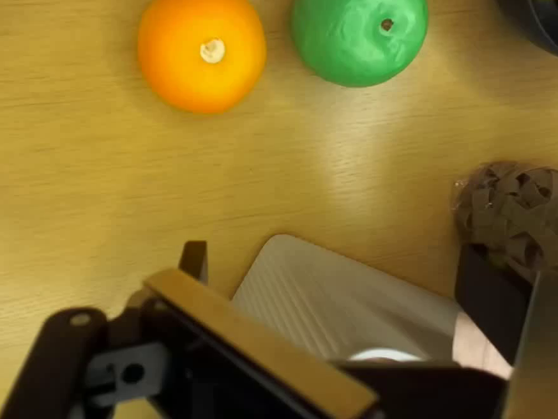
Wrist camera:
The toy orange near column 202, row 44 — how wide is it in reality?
7.4 cm
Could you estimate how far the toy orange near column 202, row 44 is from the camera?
26.0 cm
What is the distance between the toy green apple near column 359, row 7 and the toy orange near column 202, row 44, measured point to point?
8.8 cm
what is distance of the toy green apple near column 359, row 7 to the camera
25.7 cm
